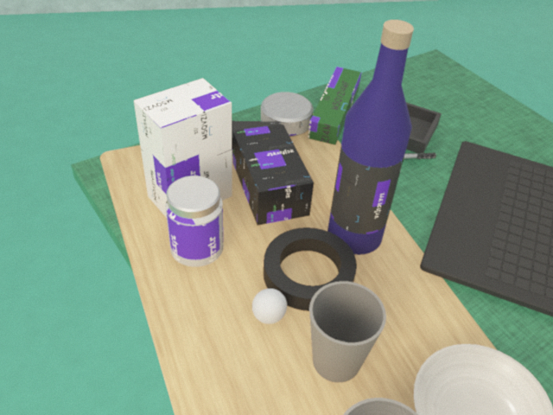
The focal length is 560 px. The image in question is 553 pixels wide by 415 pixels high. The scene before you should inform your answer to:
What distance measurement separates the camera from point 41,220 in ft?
6.714

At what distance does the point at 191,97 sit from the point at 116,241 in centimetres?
21.7

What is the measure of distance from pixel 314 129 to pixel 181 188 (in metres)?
0.304

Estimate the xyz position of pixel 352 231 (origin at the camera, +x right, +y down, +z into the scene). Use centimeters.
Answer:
(9.6, 3.0, 71.0)

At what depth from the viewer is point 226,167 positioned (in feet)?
2.502

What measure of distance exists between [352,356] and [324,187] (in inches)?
12.96

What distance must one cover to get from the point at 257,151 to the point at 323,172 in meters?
0.124

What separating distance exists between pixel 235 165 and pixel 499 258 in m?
0.394

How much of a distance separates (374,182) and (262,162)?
0.180m

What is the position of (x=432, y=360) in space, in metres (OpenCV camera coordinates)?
(0.167, 0.163, 0.596)

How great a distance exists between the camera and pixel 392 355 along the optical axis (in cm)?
63.1

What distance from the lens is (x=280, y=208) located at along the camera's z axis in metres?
0.757

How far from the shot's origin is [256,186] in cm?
73.2

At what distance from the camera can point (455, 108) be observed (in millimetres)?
1003

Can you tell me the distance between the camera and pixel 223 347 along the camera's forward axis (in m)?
0.631

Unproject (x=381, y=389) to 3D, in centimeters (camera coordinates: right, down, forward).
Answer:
(11.3, 19.5, 60.1)

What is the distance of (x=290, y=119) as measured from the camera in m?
0.890

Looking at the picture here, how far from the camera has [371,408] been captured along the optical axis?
1.689 feet
